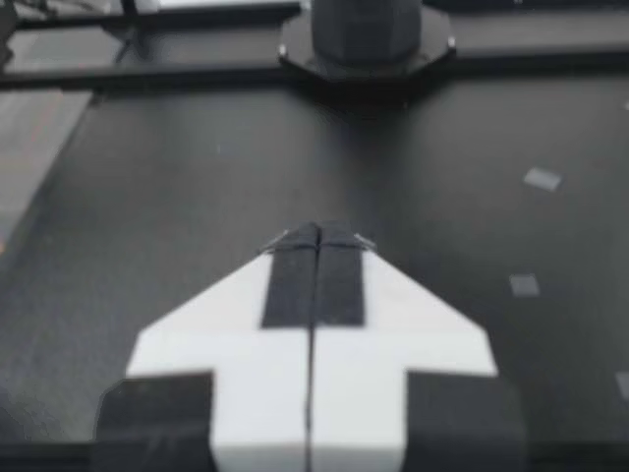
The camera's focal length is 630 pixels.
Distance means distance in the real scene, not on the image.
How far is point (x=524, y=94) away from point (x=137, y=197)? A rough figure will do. 0.42 metres
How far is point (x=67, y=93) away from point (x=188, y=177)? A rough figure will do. 0.27 metres
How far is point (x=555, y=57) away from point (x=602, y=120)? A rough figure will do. 0.11 metres
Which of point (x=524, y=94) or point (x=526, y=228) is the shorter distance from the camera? point (x=526, y=228)
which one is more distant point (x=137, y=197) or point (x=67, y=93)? point (x=67, y=93)
